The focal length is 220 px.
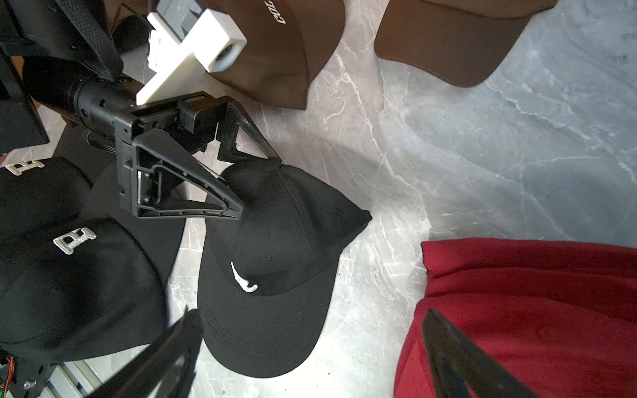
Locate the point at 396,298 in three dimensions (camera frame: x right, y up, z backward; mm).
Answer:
(94, -106, -245)

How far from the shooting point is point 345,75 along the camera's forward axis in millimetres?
316

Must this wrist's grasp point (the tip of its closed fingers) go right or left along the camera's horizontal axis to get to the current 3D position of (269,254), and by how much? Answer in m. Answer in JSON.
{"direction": "left", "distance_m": 0.036}

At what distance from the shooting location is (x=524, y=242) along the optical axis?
18.2cm

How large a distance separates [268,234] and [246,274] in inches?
1.60

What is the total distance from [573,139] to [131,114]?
0.416m

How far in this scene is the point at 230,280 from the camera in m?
0.272

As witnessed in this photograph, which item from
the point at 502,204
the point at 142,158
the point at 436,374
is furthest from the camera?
the point at 502,204

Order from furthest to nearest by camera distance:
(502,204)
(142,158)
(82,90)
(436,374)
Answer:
(502,204) > (82,90) > (142,158) > (436,374)

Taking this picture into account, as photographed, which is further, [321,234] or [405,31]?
[405,31]

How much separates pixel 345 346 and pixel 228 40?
0.286 m

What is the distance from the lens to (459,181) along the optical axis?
0.838ft

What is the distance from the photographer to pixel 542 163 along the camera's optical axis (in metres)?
0.242

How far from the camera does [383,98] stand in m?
0.296

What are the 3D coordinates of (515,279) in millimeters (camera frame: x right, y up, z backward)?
(149, -58, -163)

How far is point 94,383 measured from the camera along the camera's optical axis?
0.988ft

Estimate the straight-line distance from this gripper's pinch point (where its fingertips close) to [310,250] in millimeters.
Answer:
94

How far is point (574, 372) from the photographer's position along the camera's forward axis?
12.0cm

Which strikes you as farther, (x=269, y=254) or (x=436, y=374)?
(x=269, y=254)

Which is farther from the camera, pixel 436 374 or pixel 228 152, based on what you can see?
pixel 228 152

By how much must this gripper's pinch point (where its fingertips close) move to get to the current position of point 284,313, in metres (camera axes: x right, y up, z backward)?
(-0.031, -0.077, -0.161)

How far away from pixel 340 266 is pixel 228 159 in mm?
176

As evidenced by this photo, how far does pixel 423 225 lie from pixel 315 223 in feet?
0.455

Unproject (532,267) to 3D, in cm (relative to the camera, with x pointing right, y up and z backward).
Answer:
(16.3, -5.1, -16.5)

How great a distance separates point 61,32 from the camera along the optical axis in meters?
0.153

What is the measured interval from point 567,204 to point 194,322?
0.342m

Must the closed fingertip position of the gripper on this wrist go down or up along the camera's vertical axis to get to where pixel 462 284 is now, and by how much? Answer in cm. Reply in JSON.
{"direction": "down", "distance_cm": 2.2}
